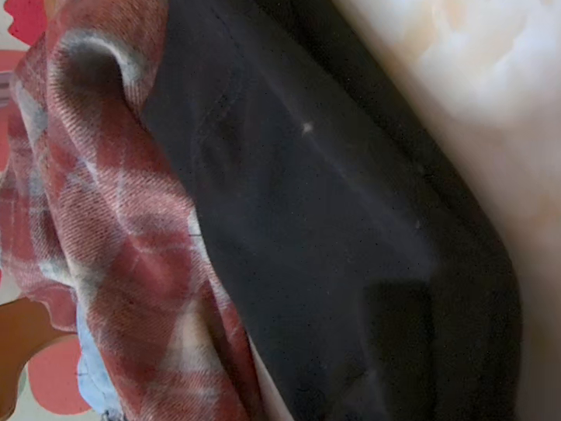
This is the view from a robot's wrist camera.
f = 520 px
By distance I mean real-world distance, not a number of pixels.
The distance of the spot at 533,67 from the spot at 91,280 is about 30.7 cm.
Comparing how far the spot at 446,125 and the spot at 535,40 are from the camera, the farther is the spot at 446,125.
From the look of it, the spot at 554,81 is 9.5 cm from the camera.
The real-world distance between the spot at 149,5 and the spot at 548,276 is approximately 25.7 cm.
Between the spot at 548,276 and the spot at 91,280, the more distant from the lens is the spot at 91,280.
